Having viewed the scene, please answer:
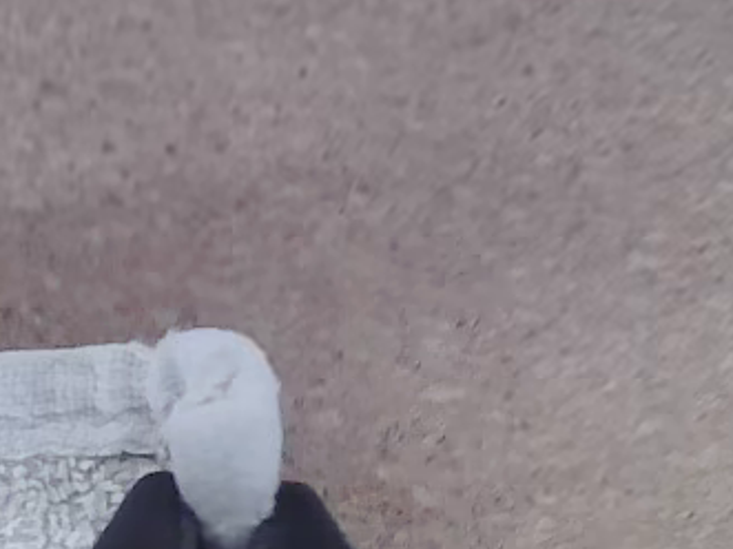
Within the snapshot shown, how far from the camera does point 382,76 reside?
0.387 feet

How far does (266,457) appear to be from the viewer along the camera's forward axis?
97 mm

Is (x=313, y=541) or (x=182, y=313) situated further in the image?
(x=182, y=313)

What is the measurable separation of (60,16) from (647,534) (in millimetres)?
82

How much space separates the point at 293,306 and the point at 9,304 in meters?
0.028

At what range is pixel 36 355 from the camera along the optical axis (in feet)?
0.336

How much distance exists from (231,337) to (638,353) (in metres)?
0.046

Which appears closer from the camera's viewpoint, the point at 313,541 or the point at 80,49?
the point at 313,541

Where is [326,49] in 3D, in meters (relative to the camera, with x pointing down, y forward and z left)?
(-0.022, 0.117, 0.004)

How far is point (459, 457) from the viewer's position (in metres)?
0.123

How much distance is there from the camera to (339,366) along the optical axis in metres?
0.120

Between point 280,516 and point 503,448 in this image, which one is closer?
point 280,516

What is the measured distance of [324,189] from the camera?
118 mm

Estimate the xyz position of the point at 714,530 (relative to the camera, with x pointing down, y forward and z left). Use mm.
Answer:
(29, 128, -39)

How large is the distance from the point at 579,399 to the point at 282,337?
0.031 m

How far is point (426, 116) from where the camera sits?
4.68 inches

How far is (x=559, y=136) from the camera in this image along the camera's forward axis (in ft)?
0.397

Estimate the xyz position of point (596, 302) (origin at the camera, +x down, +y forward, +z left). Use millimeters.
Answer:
(3, 123, -24)

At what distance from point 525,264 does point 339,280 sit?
19mm

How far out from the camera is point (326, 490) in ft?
0.399

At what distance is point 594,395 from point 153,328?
4.6cm
